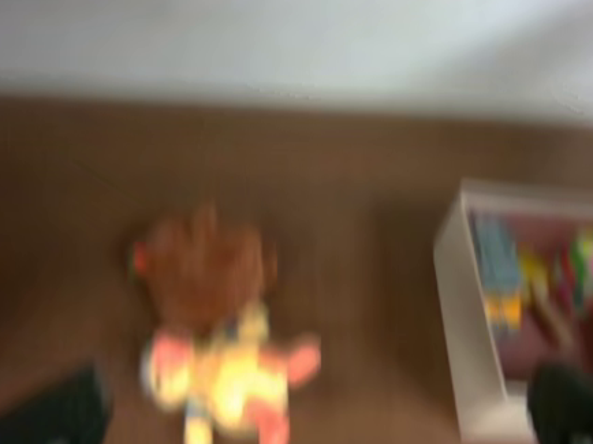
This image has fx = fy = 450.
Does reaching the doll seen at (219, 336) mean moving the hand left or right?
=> I'd say left.
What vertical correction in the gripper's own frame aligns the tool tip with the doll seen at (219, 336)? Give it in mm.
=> The TCP, moving up or down in the tool frame to center on the doll seen at (219, 336), needs to go 173mm down.
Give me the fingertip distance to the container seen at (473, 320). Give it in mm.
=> It's 295mm.
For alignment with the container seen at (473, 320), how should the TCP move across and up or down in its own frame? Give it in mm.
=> It's 123mm to the right and 155mm down in the gripper's frame.
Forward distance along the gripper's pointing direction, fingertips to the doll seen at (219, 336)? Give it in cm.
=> 22.0cm in the pointing direction.
